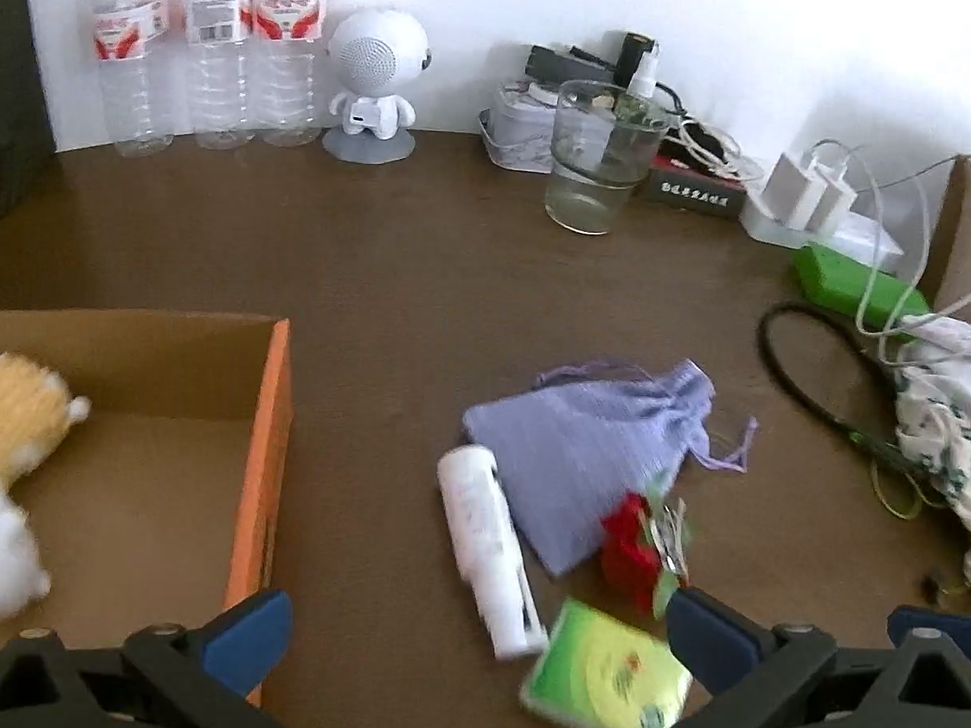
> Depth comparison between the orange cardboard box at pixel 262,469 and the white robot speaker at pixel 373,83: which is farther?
white robot speaker
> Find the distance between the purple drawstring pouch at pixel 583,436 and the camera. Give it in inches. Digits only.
11.8
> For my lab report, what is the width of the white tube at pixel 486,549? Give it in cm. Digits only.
2.9
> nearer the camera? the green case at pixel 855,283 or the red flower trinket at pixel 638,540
red flower trinket
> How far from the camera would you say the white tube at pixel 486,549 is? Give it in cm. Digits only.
25.7
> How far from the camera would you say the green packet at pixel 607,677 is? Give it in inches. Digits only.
9.4
